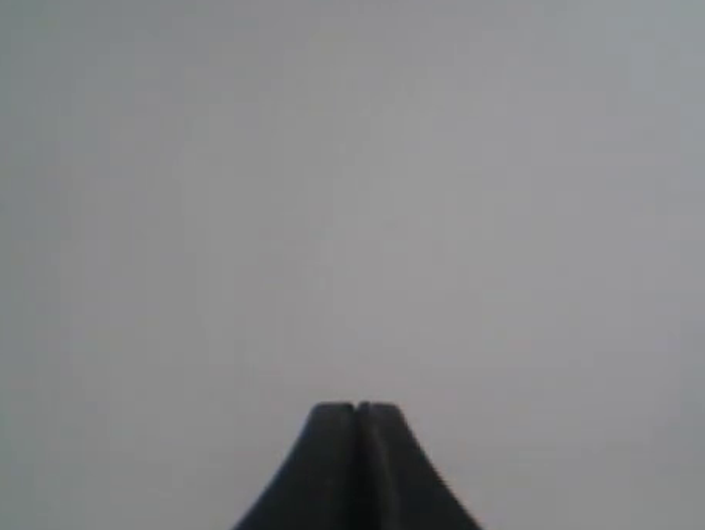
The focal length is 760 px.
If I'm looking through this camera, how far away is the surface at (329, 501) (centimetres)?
About 8.6 centimetres
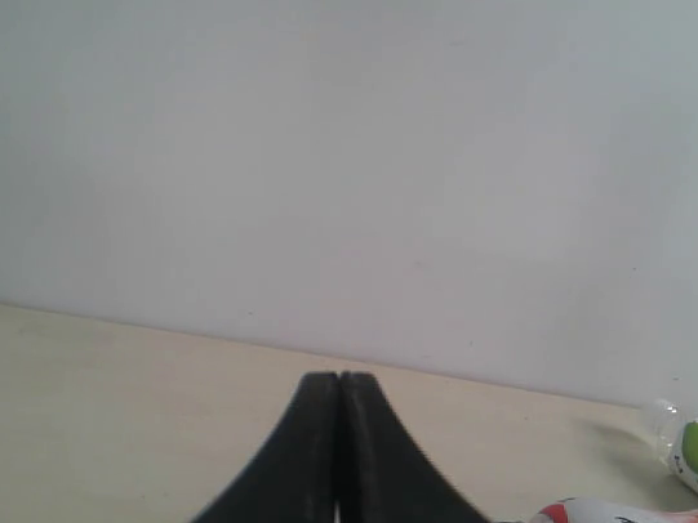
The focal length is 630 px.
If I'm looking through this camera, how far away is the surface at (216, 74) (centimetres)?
About 61.0 centimetres
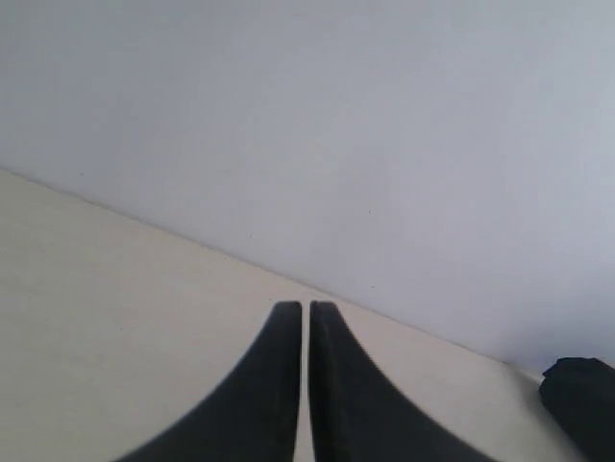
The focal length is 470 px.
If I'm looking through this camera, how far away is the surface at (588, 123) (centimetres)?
About 71.7 centimetres
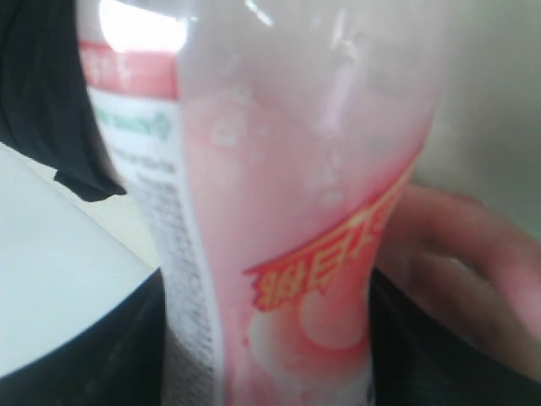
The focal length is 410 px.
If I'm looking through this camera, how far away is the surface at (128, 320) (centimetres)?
About 8.4 centimetres
